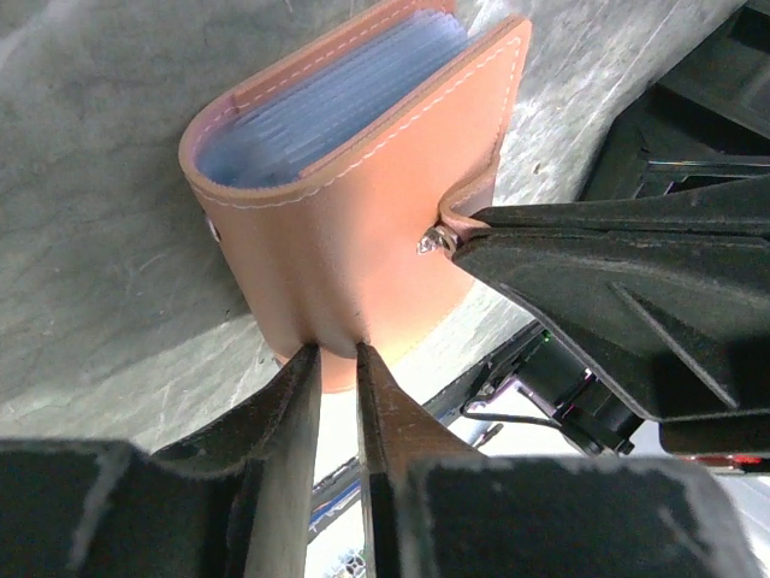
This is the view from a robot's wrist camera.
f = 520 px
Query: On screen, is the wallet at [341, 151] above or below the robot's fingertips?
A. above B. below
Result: A
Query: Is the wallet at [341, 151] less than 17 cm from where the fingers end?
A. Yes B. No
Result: A
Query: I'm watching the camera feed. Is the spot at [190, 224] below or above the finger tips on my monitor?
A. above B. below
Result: A
